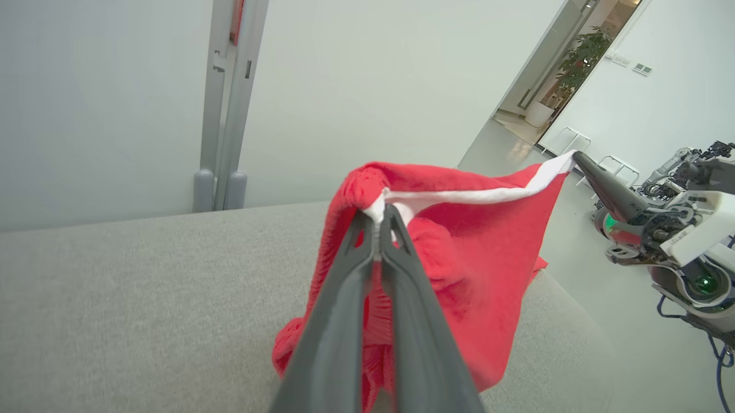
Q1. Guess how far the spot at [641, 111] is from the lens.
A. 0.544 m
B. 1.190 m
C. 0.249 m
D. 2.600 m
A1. D

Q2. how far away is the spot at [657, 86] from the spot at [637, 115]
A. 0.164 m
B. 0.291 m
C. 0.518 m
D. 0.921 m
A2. B

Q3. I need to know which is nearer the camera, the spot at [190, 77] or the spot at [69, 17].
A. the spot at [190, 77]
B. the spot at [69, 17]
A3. B

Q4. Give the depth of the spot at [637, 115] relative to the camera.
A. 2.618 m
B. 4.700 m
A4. A

